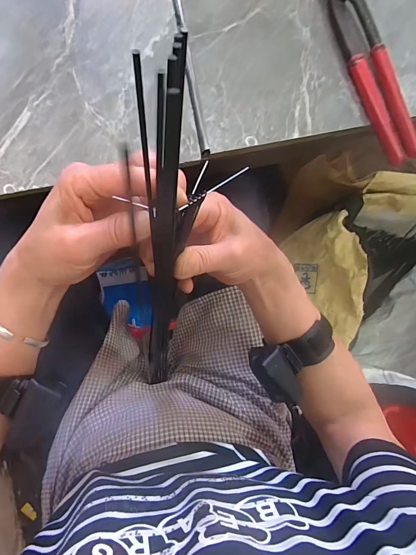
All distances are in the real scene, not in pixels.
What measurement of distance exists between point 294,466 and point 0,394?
1.310ft

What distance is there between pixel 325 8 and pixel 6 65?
0.314m

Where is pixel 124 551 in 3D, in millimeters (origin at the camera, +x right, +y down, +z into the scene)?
(-59, 193, 185)

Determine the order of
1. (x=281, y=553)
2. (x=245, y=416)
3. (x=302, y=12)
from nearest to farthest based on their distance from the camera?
(x=281, y=553) < (x=302, y=12) < (x=245, y=416)

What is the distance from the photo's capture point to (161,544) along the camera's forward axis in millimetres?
195

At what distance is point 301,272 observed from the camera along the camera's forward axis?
56.9cm

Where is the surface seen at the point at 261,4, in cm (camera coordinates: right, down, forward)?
(4.6, -25.8, 36.3)

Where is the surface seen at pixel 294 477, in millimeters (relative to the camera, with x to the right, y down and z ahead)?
(78, 187, 272)

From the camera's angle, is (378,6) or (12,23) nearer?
(12,23)

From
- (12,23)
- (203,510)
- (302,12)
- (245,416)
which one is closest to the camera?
(203,510)

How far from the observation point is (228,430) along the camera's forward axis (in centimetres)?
37.9

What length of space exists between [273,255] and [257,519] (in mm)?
217

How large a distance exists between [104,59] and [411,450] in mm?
1306

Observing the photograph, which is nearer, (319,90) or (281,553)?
(281,553)

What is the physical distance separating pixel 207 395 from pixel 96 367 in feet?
0.557

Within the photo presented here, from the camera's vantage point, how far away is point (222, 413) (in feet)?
1.323

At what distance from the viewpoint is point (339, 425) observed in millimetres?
325

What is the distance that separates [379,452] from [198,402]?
0.214m

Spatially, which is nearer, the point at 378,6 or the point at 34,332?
the point at 34,332

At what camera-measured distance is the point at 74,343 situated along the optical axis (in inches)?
17.63

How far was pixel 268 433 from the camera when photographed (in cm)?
42.2

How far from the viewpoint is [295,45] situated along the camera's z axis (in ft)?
1.200

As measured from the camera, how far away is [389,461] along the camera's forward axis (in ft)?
0.863
